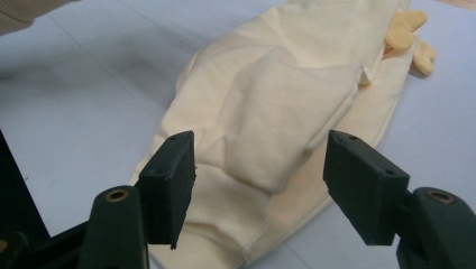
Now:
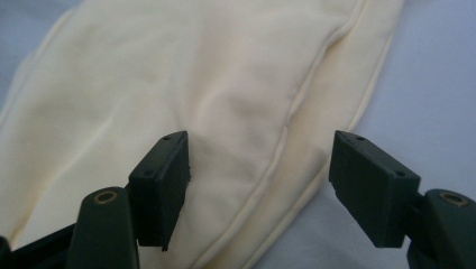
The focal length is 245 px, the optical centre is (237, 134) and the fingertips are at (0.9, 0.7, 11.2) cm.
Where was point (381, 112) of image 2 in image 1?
[391, 144]
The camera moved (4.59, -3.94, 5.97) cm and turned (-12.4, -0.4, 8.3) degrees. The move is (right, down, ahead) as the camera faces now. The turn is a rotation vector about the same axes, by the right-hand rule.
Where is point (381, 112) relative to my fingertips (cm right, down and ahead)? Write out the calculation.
In image 1: (391, 144)
Lens distortion: small
Corrected for the turn = (391, 144) rotated by (12.4, 0.4, -8.3) degrees = (393, 67)
Parallax in y = 67 - 112 = -45 px
Pixels from centre = 67 - 134 = -67 px
Depth = (focal length * move down - pixels from centre * move ahead) / parallax = (245 * (-3.94) - (-67) * 5.97) / (-45) = (-965.3 - (-399.99)) / (-45) = -565.31 / (-45) = 12.6 cm
Right of the camera = (x - centre x) * depth / focal length = (381 - 237) * 12.6 / 245 = 7.4 cm
Down from the camera = (y - centre y) * depth / focal length = (112 - 134) * 12.6 / 245 = -1.1 cm
From the fingertips = (right, down, depth) - fingertips = (7.4, -1.1, 12.6) - (0.9, 0.7, 11.2) = (6.5, -1.8, 1.4) cm
Is that point where the fingertips would close? no
